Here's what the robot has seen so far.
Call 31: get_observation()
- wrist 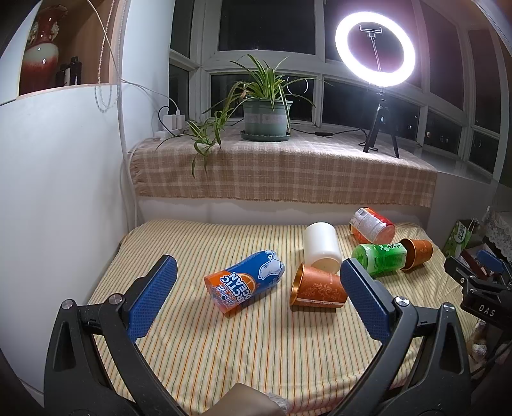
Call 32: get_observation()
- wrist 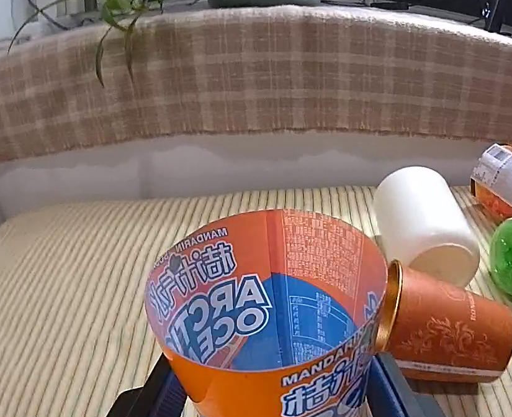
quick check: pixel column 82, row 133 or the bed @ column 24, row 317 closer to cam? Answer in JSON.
{"result": "bed @ column 24, row 317"}

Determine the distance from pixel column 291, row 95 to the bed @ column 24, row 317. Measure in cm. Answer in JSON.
{"result_cm": 32.9}

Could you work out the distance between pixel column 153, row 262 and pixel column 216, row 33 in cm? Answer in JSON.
{"result_cm": 22.5}

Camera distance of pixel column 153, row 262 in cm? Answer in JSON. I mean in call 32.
{"result_cm": 32.4}

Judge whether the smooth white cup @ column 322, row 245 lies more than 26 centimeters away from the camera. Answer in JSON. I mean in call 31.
{"result": true}

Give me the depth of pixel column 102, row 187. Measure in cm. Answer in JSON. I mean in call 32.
{"result_cm": 43.8}

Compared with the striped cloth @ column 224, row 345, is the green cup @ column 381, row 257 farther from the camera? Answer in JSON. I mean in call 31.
{"result": true}

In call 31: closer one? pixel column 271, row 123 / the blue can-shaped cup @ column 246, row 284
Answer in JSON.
{"result": "blue can-shaped cup @ column 246, row 284"}

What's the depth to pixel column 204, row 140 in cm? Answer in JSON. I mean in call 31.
{"result_cm": 39.7}

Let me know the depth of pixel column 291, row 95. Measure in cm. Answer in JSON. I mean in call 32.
{"result_cm": 38.5}

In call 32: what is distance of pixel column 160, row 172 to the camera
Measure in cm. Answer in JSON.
{"result_cm": 43.4}

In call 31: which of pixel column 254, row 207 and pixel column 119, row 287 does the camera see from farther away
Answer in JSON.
{"result": "pixel column 254, row 207"}

